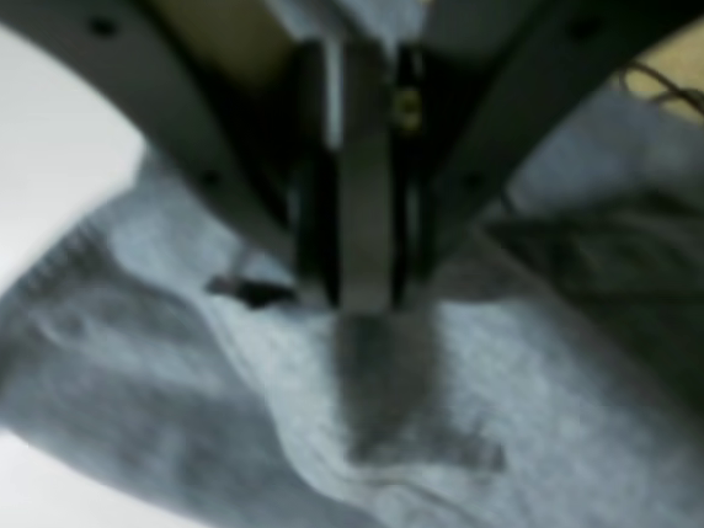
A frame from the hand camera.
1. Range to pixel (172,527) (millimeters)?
231mm.
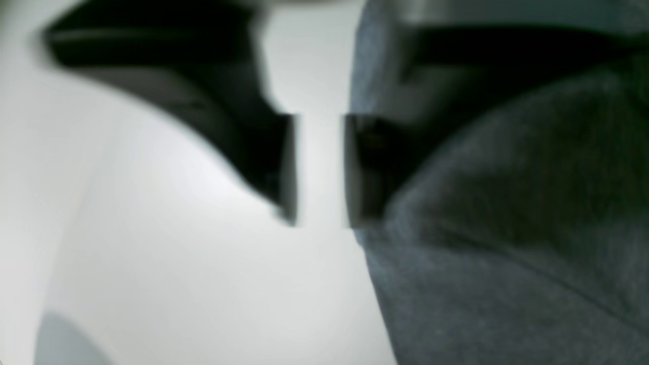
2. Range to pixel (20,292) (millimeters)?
300mm.
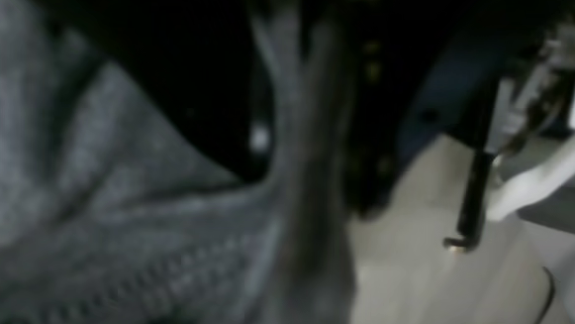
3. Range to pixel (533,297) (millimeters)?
662mm.
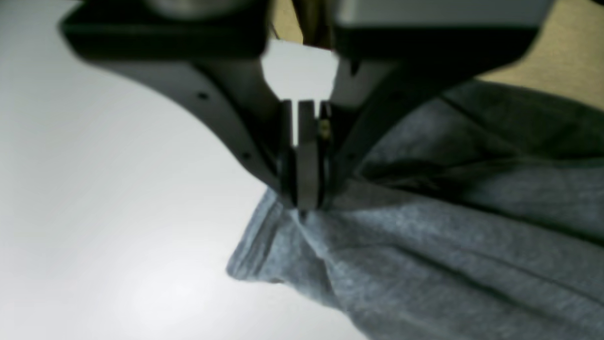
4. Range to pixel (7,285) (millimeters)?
215mm.
